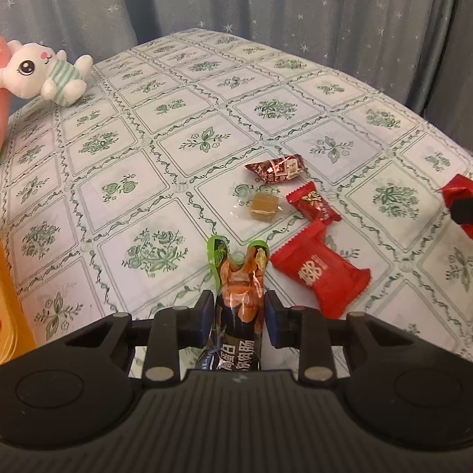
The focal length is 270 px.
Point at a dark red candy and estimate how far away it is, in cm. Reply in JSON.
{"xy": [276, 167], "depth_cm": 22.6}
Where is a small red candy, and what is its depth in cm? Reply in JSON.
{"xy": [314, 207], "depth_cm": 19.9}
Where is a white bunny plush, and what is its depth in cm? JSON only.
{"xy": [43, 73], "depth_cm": 28.7}
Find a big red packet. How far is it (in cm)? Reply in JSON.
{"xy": [320, 277], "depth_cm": 16.3}
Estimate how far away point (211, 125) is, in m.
0.288
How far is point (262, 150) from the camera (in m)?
0.261
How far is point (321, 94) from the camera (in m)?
0.319
